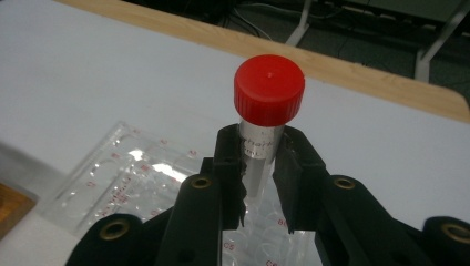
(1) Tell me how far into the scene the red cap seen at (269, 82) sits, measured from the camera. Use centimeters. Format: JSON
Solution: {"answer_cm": 7.0}
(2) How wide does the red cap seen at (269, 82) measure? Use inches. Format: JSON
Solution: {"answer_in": 0.8}
